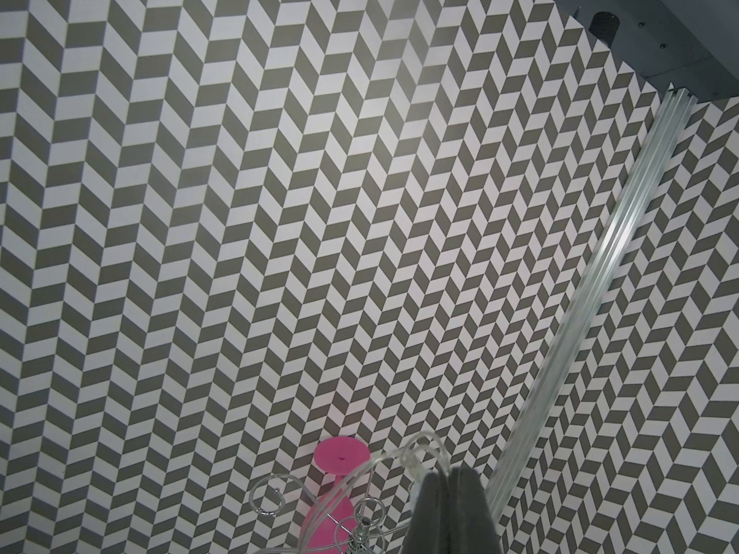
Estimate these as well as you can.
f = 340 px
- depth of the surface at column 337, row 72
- 37.5 cm
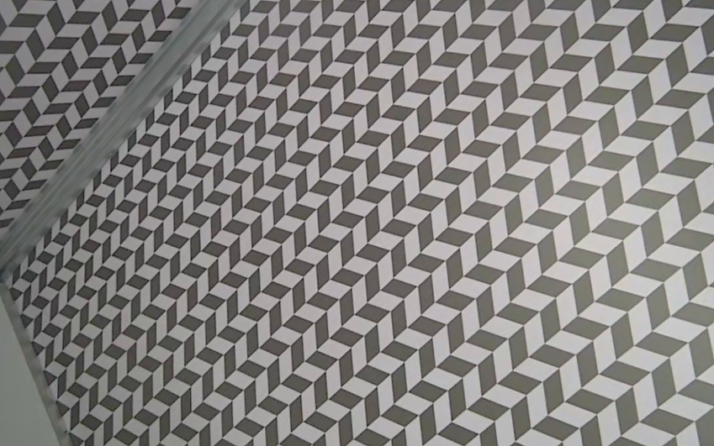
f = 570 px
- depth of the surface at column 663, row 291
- 57.4 cm
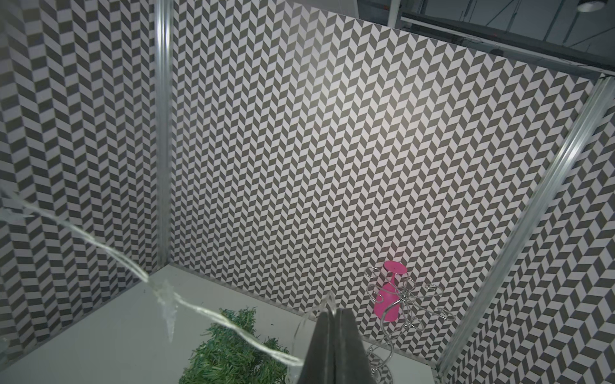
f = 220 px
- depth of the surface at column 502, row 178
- 57.4 cm
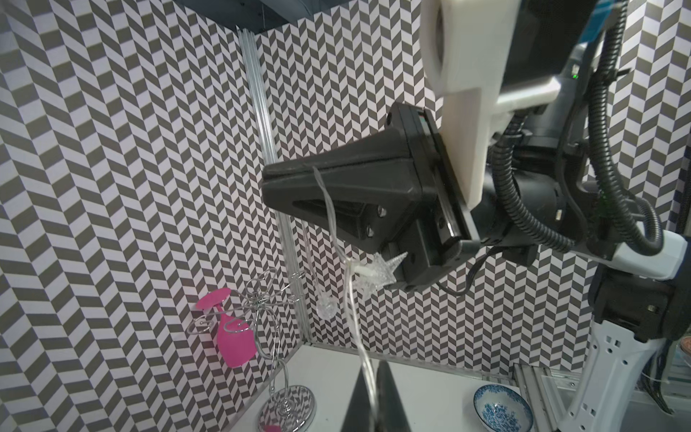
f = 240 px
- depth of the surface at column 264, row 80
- 73.2 cm
